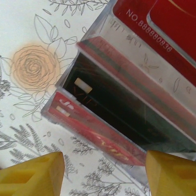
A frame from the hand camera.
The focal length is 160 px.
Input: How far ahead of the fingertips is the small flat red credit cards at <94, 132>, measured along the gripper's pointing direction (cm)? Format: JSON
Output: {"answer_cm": 2.9}
